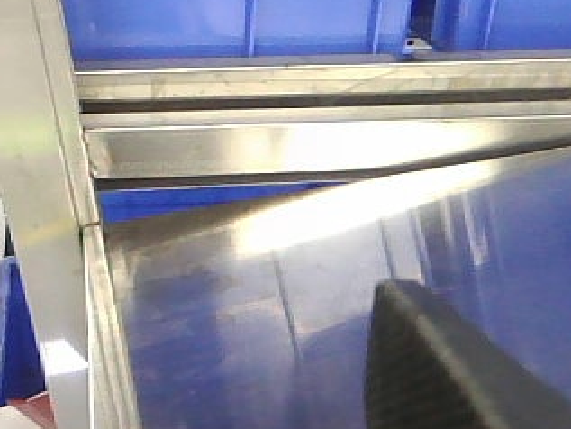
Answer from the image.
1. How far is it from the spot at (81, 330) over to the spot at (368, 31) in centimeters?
32.0
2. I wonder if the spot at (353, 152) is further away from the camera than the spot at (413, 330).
yes
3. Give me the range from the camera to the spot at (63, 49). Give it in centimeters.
57.3
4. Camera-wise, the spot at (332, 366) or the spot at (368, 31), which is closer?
spot at (332, 366)
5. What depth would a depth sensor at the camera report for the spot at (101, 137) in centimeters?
62.3
